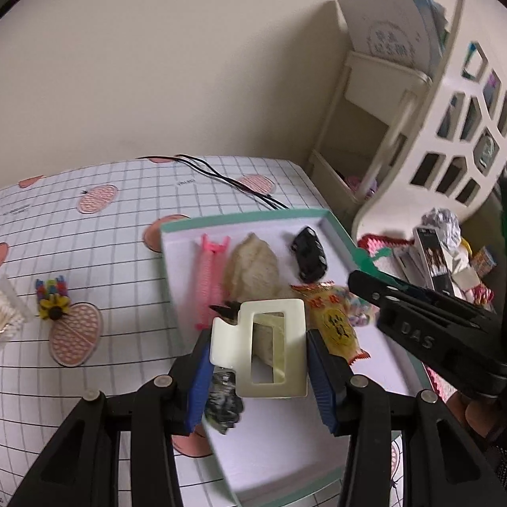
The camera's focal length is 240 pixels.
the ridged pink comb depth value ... 23.2 cm
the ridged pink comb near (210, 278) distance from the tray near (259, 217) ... 11.5 cm
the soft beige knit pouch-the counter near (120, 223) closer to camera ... the soft beige knit pouch
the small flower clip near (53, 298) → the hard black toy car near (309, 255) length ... 27.8 cm
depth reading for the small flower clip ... 16.7 cm
